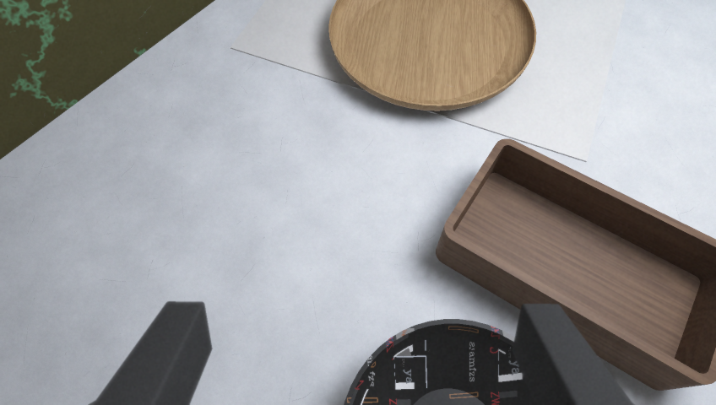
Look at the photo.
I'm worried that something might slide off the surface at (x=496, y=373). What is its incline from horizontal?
43 deg
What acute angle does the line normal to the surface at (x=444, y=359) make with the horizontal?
48 deg
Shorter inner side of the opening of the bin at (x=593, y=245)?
9.9 cm
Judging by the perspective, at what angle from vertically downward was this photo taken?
27 deg
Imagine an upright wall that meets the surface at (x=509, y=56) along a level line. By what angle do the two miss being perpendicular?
21 deg
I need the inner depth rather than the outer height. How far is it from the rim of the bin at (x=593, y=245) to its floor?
4.7 cm
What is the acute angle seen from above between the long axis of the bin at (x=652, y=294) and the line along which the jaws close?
34 deg
